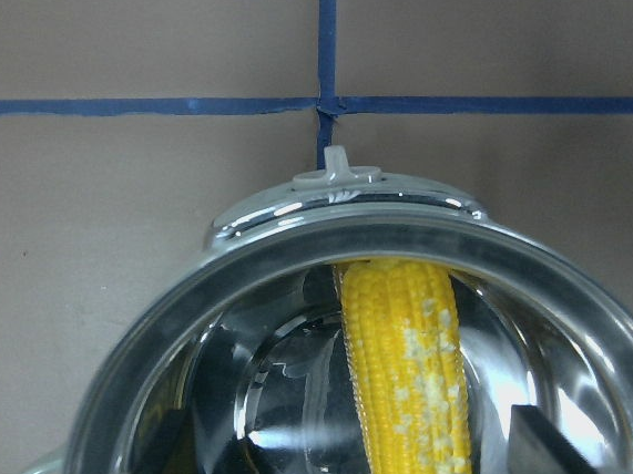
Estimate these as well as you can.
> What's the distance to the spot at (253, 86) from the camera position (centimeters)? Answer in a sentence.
The distance from the camera to the spot at (253, 86) is 29.9 centimetres.
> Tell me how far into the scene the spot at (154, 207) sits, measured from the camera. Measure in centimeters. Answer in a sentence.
Seen from the camera, the spot at (154, 207) lies at a depth of 30.6 centimetres.
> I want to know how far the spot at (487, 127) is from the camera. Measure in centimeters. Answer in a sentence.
In this image, the depth of the spot at (487, 127) is roughly 30.4 centimetres.
